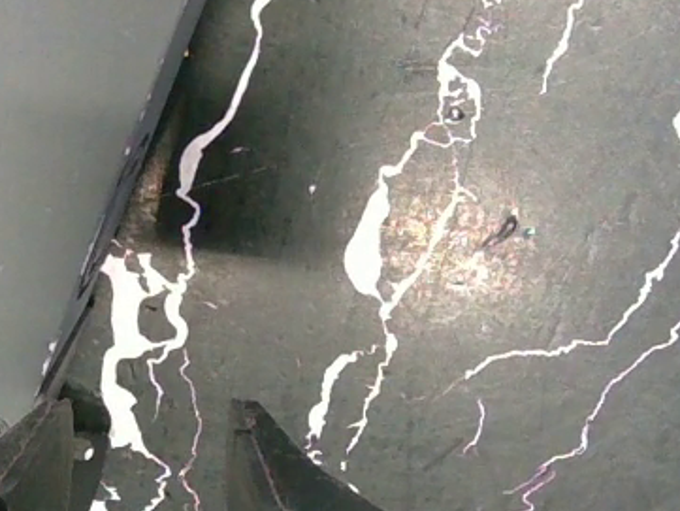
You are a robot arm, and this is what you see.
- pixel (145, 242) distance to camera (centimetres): 19.1
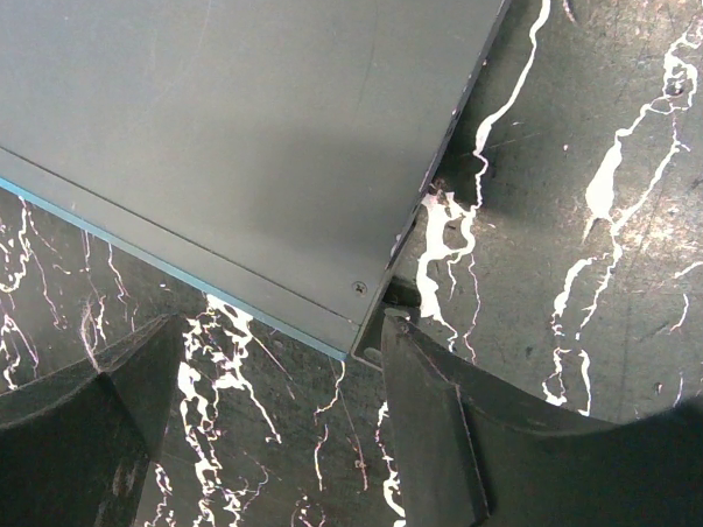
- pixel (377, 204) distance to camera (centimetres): 16.4
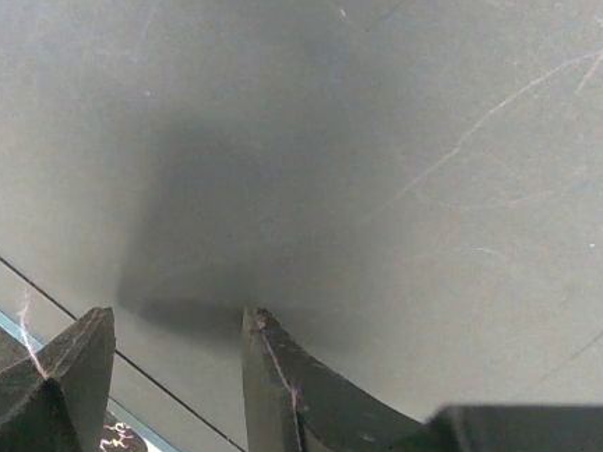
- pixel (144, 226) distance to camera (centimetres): 14.6
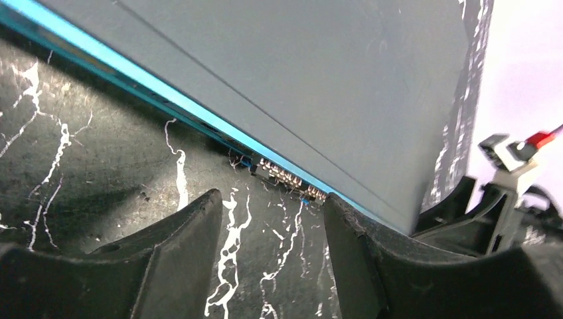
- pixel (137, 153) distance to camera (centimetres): 15.2
